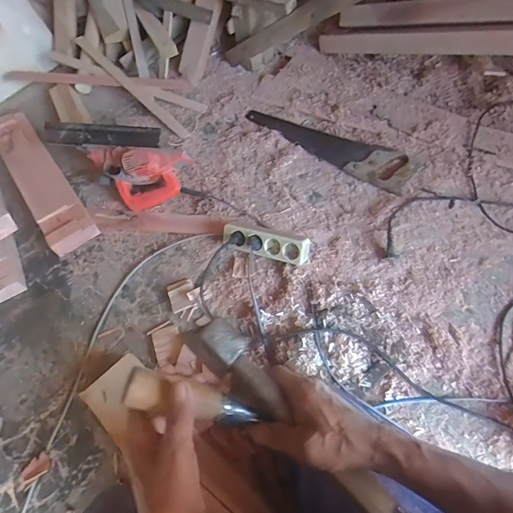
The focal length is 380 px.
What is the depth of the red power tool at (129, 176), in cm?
96.9
